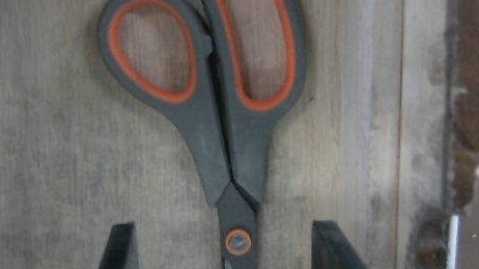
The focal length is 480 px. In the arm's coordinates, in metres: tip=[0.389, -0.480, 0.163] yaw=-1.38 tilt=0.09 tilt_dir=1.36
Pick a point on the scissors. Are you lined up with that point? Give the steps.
Scissors: pixel (225, 127)
Spot straight below the gripper: (224, 213)
Error right in the image ~ 0.001 m
Error up in the image ~ 0.035 m
Image right, in the arm's axes = (cos(yaw), sin(yaw)) = (cos(-1.38), sin(-1.38)) = (0.190, -0.982)
Image up, in the arm's axes = (-sin(yaw), cos(yaw)) = (0.982, 0.190)
Move = error right * image right + error up * image up = 0.001 * (0.190, -0.982) + 0.035 * (0.982, 0.190) = (0.035, 0.006) m
Target = tip + move = (0.389, -0.480) + (0.035, 0.006) = (0.424, -0.474) m
Length of the move = sqrt(0.035**2 + 0.006**2) = 0.036 m
Lined up (within 0.02 m)? 0.036 >= 0.02, so no
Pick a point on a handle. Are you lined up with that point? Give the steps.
Handle: pixel (251, 118)
Spot straight below the gripper: (224, 213)
Error right in the image ~ 0.011 m
Error up in the image ~ 0.039 m
Image right, in the arm's axes = (cos(yaw), sin(yaw)) = (cos(-1.38), sin(-1.38)) = (0.190, -0.982)
Image up, in the arm's axes = (-sin(yaw), cos(yaw)) = (0.982, 0.190)
Move = error right * image right + error up * image up = 0.011 * (0.190, -0.982) + 0.039 * (0.982, 0.190) = (0.040, -0.003) m
Target = tip + move = (0.389, -0.480) + (0.040, -0.003) = (0.429, -0.483) m
Length of the move = sqrt(0.040**2 + (-0.003)**2) = 0.040 m
Lined up (within 0.02 m)? 0.040 >= 0.02, so no
